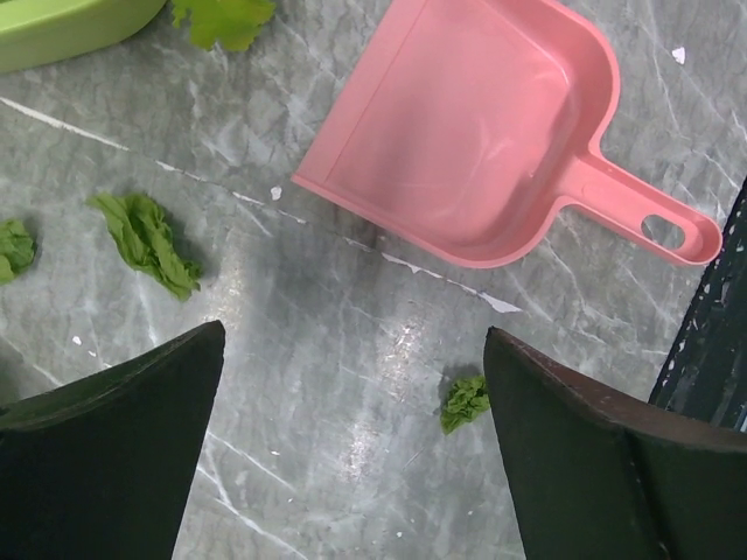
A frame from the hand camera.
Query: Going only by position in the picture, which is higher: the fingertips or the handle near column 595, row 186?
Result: the handle near column 595, row 186
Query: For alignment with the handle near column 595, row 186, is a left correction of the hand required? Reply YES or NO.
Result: NO
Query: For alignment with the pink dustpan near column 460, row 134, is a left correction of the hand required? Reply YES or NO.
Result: NO
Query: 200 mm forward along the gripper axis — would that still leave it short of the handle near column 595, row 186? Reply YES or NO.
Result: NO
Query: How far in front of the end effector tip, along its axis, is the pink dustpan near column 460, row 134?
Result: roughly 140 mm
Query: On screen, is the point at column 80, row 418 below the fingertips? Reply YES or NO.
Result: YES
